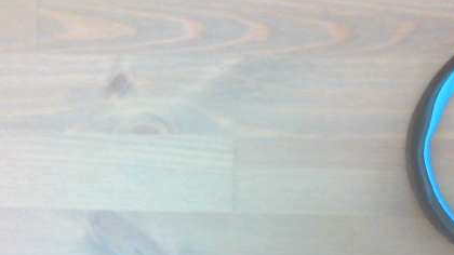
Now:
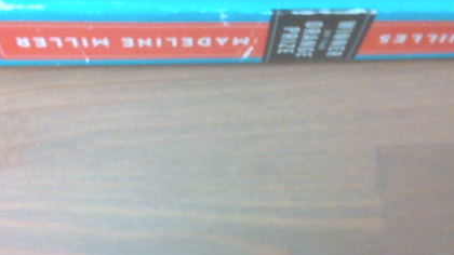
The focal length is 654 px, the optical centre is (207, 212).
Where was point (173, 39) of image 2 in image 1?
out of view
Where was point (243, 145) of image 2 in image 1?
out of view
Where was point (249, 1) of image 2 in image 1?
out of view
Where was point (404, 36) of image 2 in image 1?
out of view
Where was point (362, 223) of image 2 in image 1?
[450, 15]
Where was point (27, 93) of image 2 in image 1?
out of view
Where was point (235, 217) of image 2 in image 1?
[392, 8]
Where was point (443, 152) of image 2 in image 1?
out of view
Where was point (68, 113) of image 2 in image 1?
out of view
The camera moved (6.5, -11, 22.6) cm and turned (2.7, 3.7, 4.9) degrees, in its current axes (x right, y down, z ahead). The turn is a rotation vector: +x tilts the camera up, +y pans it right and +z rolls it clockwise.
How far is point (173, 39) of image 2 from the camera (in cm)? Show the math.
In image 1: out of view, so can't triangulate
Depth ≈ 15.4 cm
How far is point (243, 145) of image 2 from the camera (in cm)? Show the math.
In image 1: out of view, so can't triangulate
Depth ≈ 17.3 cm
